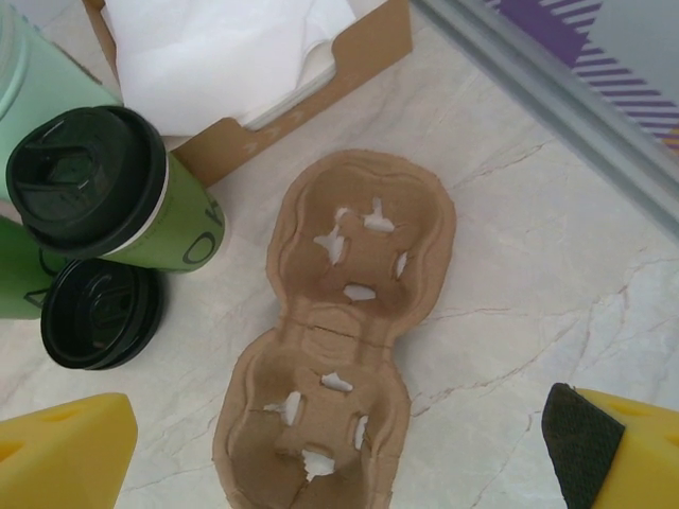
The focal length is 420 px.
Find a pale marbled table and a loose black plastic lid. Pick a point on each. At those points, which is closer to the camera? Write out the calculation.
Pale marbled table: at (552, 276), depth ≈ 25.8 cm
Loose black plastic lid: at (101, 315), depth ≈ 30.6 cm
Depths: 25.8 < 30.6
Answer: pale marbled table
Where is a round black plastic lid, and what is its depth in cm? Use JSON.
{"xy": [90, 186], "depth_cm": 20.9}
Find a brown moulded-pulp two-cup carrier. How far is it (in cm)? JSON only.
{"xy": [340, 329], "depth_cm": 23.9}
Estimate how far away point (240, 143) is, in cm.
31.2
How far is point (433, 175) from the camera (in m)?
0.247
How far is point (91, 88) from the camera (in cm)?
27.2
